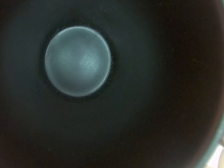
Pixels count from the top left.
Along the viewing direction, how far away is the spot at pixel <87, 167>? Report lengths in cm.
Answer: Approximately 6.5 cm.
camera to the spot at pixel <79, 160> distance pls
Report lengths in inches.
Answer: Roughly 2.7 in from the viewpoint.
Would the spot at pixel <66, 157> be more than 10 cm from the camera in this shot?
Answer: no
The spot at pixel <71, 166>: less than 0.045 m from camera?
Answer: no
